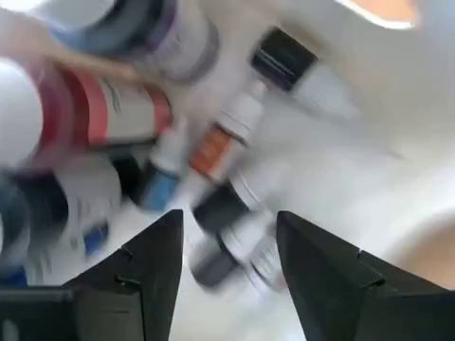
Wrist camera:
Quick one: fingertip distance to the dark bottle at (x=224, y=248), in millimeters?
38 mm

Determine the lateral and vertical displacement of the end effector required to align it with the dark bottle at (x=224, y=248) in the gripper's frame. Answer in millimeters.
left by 2 mm / down by 27 mm

